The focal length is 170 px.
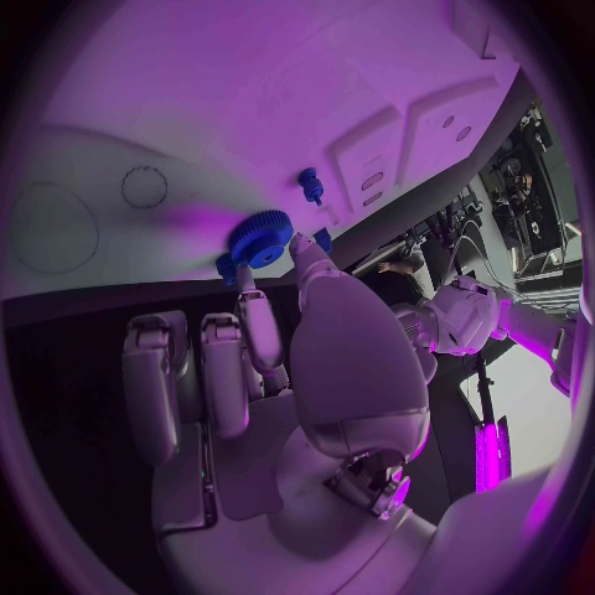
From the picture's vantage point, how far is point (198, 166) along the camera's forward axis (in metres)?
0.06

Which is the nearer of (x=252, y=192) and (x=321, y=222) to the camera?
(x=252, y=192)

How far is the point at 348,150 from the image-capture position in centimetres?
8.8

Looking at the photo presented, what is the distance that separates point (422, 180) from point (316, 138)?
193mm

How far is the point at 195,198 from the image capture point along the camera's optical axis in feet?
0.26

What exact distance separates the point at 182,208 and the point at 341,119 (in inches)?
3.92

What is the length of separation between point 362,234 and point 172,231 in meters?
0.33

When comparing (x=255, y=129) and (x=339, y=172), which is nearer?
(x=255, y=129)

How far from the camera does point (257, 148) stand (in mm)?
71

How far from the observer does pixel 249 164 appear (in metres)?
0.08

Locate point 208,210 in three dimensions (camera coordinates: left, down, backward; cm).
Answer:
(5.3, -4.4, -9.2)

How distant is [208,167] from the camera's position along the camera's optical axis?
0.07m

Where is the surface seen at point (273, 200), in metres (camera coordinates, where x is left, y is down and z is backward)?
(0.015, -0.058, -0.116)

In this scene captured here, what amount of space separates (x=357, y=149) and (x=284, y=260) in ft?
0.57

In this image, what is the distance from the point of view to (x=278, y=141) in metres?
0.07

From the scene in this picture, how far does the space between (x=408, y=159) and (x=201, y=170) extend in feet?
0.54

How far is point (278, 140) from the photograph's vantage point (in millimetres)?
72

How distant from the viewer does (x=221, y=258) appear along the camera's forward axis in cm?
14.8

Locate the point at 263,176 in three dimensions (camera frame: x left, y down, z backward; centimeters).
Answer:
(1.8, -5.9, -9.1)

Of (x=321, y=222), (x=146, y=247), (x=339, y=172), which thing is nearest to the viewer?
(x=146, y=247)

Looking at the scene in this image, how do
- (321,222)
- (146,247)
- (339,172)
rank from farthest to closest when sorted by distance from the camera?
(321,222)
(339,172)
(146,247)

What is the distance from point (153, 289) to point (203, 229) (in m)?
0.09

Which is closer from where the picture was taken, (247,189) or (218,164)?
(218,164)
